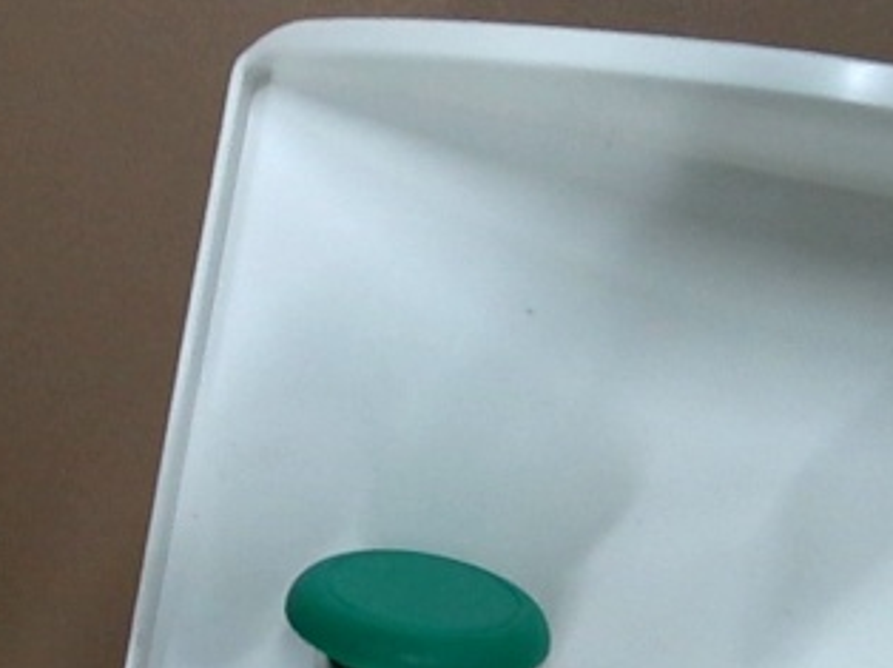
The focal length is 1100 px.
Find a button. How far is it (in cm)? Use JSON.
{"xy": [413, 655], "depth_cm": 14.6}
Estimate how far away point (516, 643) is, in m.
0.151
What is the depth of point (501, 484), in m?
0.174
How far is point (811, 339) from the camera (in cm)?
17.3
